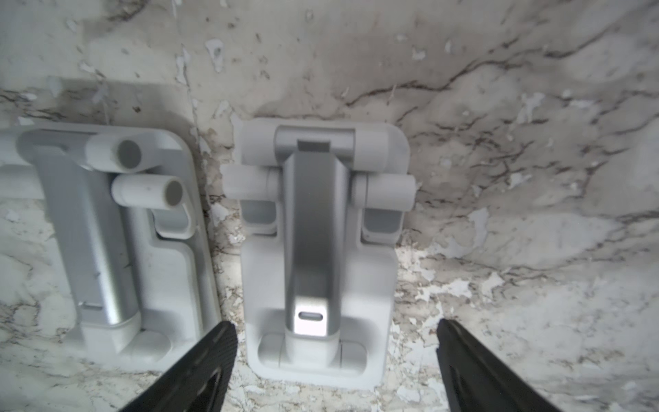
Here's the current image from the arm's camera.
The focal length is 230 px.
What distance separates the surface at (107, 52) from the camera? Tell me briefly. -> 8.8 cm, roughly.
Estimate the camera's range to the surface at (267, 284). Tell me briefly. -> It's 9.7 cm away.
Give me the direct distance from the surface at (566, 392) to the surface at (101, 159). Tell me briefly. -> Roughly 25.3 cm.
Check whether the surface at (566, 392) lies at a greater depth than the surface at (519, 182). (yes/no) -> yes
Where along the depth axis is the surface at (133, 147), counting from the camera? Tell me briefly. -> Roughly 8.0 cm from the viewpoint.
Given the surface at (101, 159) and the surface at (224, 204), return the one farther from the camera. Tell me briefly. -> The surface at (224, 204) is the farther one.
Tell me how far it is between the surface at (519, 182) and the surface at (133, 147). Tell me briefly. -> About 14.7 cm apart.
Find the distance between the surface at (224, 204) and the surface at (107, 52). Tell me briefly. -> Approximately 6.7 cm.
